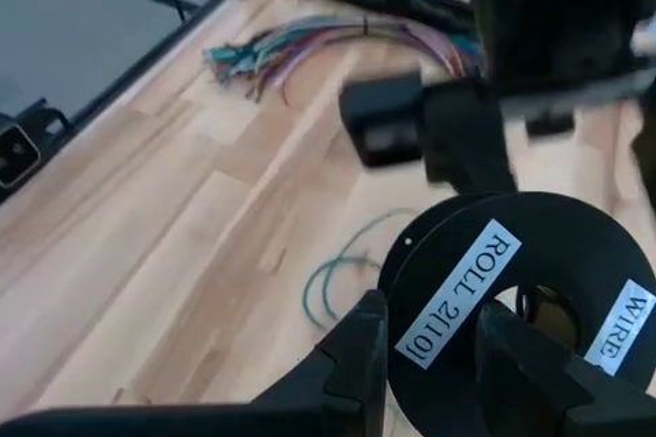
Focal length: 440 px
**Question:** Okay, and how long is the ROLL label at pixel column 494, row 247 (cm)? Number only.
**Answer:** 3.7

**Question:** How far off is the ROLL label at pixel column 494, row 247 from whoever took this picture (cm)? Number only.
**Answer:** 10.3

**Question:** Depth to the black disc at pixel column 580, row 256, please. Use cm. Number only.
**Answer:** 10.6

